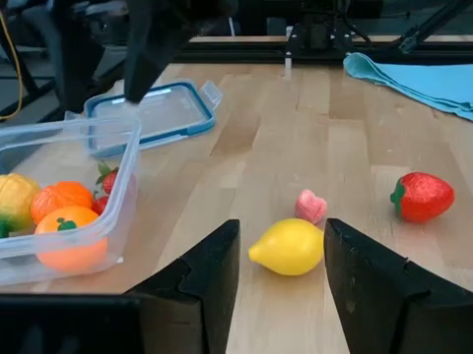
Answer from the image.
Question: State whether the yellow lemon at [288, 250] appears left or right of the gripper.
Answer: right

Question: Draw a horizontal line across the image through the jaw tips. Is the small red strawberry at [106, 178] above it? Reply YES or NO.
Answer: YES

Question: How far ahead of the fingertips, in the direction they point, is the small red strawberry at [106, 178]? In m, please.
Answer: roughly 0.202 meters

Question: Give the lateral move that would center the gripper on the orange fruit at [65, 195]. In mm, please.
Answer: left by 181 millimeters

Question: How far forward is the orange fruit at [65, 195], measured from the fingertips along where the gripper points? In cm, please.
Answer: roughly 16.5 centimeters

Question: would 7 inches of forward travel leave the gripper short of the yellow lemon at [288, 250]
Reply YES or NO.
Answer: NO

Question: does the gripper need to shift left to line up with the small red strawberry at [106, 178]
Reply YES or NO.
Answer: YES

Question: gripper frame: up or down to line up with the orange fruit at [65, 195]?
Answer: down

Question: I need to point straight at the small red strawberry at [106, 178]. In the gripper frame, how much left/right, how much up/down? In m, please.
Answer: left by 0.159 meters / down by 0.051 meters

